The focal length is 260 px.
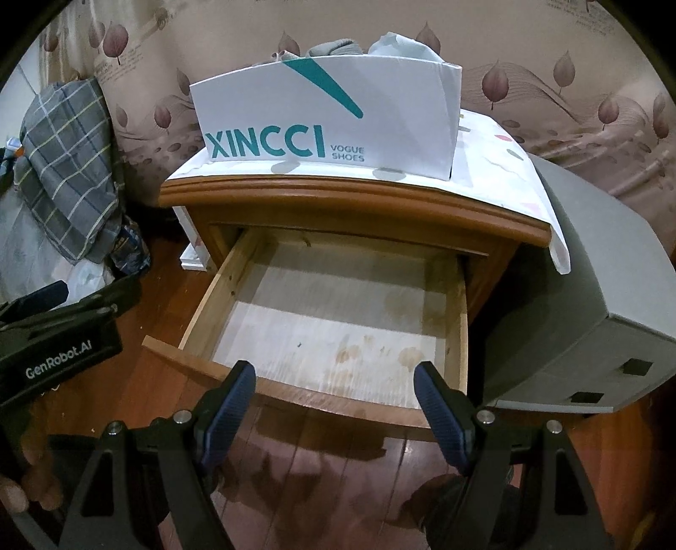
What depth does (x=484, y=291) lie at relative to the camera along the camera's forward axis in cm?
31.1

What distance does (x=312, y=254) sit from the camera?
0.473 m

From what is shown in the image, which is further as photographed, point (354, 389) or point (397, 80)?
point (354, 389)

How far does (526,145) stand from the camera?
1.334 feet

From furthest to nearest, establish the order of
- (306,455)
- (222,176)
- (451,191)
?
1. (306,455)
2. (222,176)
3. (451,191)

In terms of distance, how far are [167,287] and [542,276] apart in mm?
1062

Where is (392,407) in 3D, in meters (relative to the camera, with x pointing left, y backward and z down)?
(-0.047, -0.193, 0.093)

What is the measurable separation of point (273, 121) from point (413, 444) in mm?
615

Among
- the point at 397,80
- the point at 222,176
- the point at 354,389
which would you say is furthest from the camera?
the point at 354,389

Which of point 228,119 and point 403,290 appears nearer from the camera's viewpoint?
point 228,119

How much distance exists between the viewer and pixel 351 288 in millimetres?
423

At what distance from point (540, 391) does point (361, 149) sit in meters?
0.466

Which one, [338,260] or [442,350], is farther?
[338,260]

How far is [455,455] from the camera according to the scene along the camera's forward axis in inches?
2.66

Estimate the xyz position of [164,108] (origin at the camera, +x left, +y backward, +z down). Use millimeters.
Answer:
(491, -491, -534)

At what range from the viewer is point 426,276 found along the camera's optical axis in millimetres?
426

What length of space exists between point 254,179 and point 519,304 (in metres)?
0.448

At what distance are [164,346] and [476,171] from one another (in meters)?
0.395

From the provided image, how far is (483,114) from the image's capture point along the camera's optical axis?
395 mm

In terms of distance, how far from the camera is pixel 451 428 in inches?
2.89

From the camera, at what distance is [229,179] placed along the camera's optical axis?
24.7 centimetres

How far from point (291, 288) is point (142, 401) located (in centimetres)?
59.5

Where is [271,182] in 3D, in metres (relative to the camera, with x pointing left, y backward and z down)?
(0.062, -0.238, -0.109)
